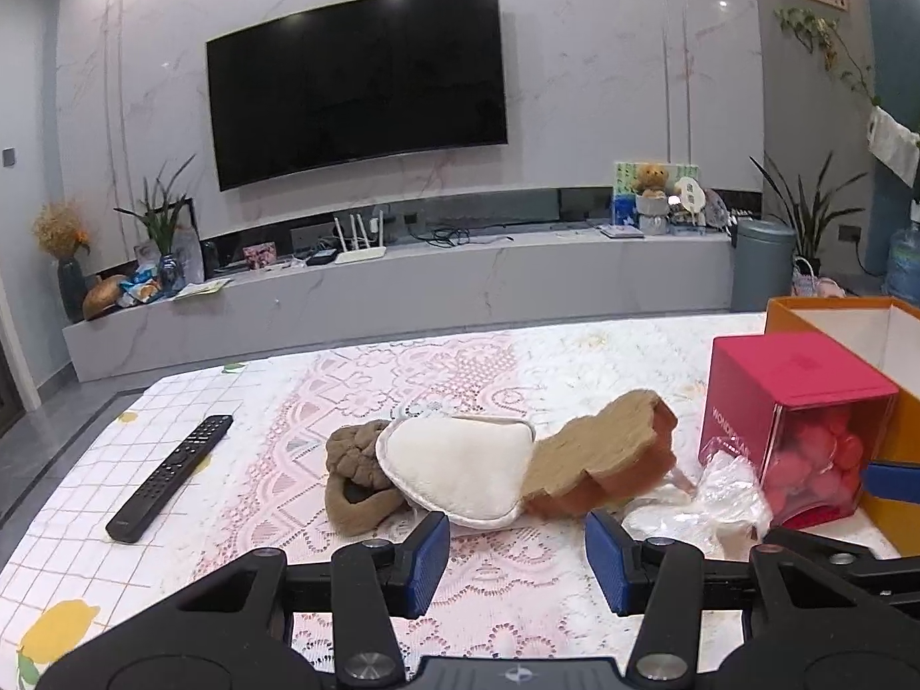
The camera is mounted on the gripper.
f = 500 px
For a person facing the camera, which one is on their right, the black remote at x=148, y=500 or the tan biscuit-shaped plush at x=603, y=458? The black remote.
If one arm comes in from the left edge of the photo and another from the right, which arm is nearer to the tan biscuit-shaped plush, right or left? Right.
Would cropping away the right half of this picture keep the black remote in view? Yes.
